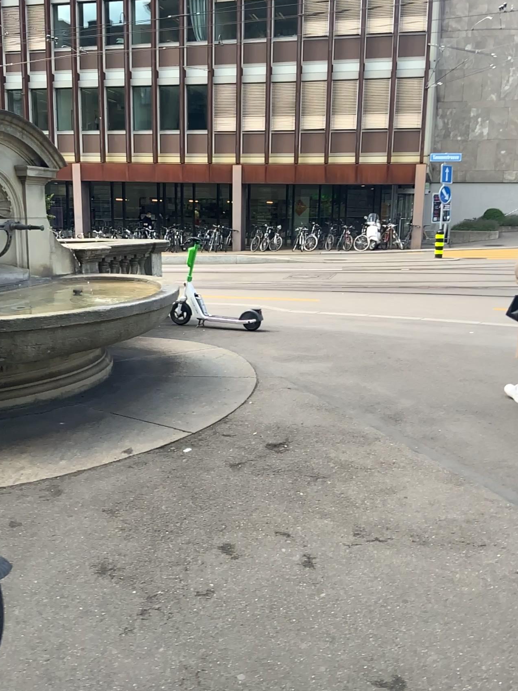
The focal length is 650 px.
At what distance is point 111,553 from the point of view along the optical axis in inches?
112

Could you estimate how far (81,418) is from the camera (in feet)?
14.9

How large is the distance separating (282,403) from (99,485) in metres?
1.78

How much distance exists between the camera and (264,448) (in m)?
4.03

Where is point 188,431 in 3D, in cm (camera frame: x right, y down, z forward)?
(-47, 56, 431)

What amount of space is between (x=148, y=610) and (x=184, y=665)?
13.6 inches

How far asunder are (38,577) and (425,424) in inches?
108

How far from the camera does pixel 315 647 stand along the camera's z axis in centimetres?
224

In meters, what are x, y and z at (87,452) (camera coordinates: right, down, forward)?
(-1.03, 0.64, 3.93)

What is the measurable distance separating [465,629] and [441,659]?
8.0 inches

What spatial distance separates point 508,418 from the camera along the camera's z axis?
4608 millimetres

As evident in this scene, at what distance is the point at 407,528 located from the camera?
3.05 metres

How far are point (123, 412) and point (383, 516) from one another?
2.20 metres

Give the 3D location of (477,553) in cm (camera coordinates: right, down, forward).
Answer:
(95, 90, 283)

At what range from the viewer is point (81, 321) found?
4.46 meters

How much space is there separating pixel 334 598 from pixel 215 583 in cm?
47

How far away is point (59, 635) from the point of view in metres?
2.31

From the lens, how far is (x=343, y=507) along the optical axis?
3270 mm
